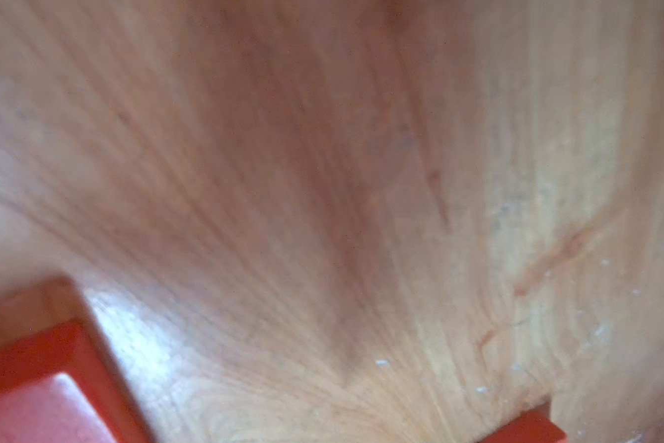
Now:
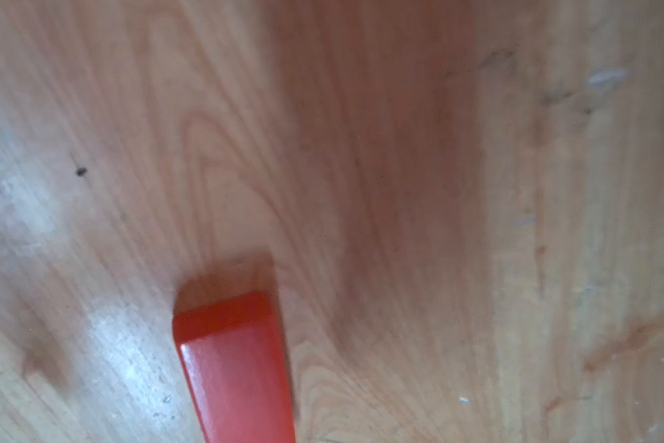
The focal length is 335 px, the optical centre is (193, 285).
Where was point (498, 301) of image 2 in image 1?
[394, 249]
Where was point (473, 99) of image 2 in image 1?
out of view
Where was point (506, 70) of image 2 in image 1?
out of view
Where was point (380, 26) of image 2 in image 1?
out of view
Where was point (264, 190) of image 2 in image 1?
out of view
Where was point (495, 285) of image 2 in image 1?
[384, 233]
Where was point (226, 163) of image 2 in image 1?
out of view
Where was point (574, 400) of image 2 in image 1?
[510, 328]
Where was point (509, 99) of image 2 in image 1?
out of view
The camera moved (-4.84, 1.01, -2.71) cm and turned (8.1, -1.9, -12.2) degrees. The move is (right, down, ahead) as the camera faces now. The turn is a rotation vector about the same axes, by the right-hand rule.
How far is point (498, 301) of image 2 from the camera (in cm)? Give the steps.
Match in image 1: (394, 249)
Lens distortion: small
With the camera's turn undone = (394, 249) rotated by (-8.1, 1.9, 12.2) degrees = (408, 341)
Shift in x = 408 - 498 = -90 px
Pixels from centre = 408 - 193 = 215 px
Depth = (focal length * move right - pixels from centre * move ahead) / shift = (335 * (-4.84) - 215 * (-2.71)) / (-90) = (-1621.4 - (-582.65)) / (-90) = -1038.75 / (-90) = 11.5 cm
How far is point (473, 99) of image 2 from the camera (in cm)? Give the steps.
Match in image 1: out of view, so can't triangulate
Depth by eye ~ 8.6 cm
